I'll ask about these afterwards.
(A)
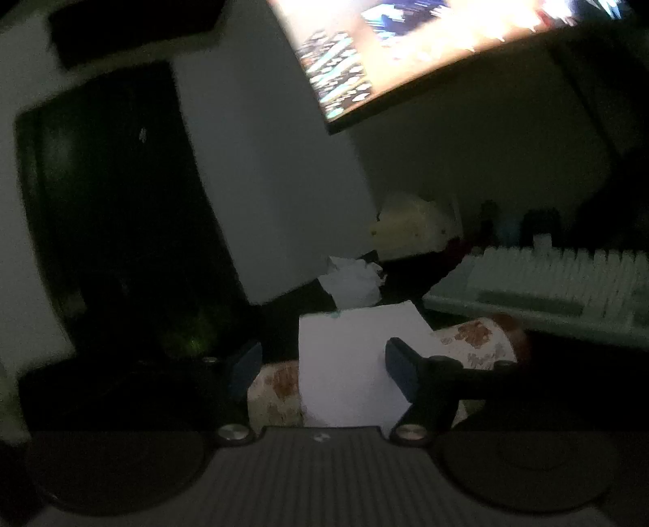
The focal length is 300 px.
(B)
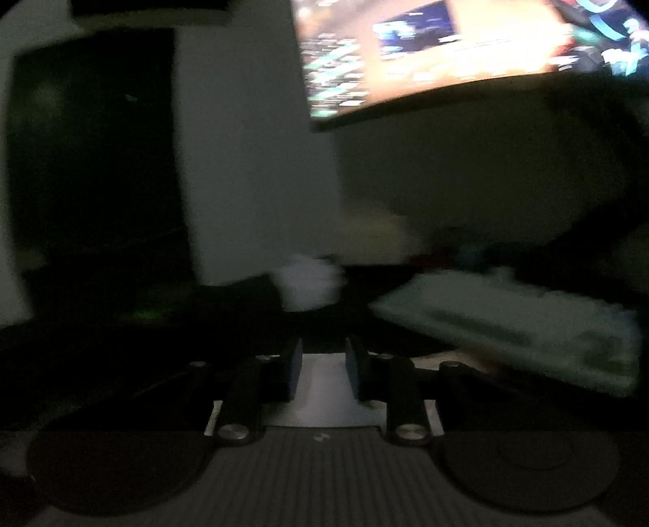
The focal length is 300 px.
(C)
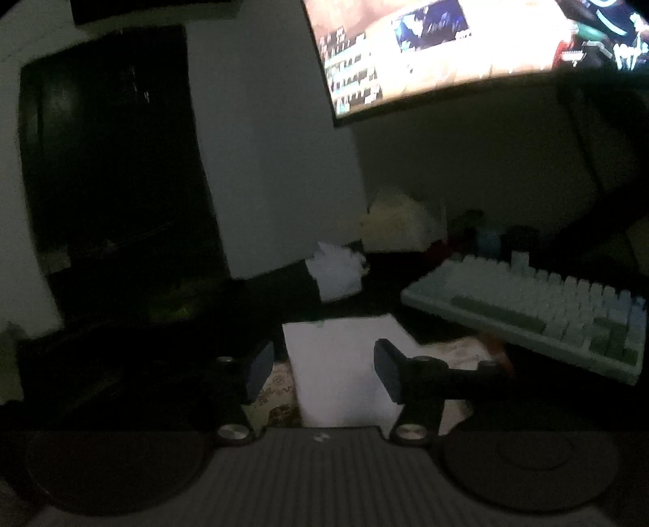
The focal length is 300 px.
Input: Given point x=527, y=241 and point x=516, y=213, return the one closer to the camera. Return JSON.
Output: {"answer": "point x=527, y=241"}
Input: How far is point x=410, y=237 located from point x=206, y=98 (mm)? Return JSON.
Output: {"answer_mm": 1175}
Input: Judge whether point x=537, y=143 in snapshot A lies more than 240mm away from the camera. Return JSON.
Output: {"answer": true}
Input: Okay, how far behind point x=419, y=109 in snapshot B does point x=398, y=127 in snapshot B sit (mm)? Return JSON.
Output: {"answer_mm": 300}
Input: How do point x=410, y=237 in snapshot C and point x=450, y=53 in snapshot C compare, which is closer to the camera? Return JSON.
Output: {"answer": "point x=450, y=53 in snapshot C"}
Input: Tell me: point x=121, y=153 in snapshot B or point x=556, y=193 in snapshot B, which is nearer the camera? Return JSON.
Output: {"answer": "point x=556, y=193 in snapshot B"}
